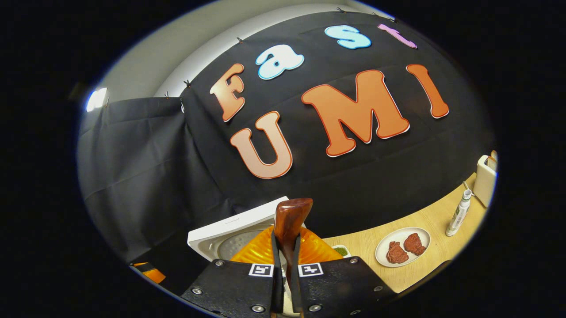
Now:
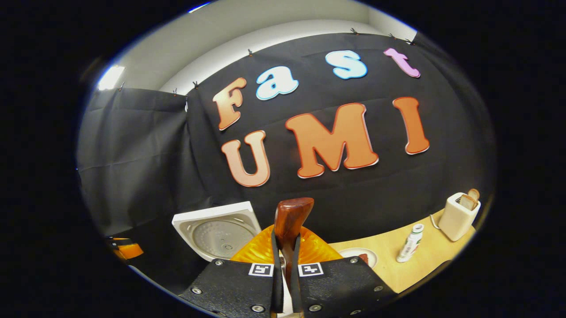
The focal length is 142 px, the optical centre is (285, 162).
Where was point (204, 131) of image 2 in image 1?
[208, 128]
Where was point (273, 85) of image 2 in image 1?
[276, 63]
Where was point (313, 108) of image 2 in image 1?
[328, 79]
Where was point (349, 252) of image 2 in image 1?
[398, 234]
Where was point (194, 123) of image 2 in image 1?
[194, 122]
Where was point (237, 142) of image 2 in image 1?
[247, 130]
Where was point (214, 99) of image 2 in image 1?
[211, 91]
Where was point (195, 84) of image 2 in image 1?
[187, 82]
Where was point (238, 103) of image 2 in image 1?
[239, 89]
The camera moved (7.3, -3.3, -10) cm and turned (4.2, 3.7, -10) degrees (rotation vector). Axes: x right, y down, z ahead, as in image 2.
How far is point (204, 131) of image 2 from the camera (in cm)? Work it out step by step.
Same point in image 1: (208, 128)
Lens distortion: too large to triangulate
Depth ~ 88.0 cm
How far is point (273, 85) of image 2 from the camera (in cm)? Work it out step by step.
Same point in image 1: (276, 63)
Lens distortion: too large to triangulate
Depth ~ 66.5 cm
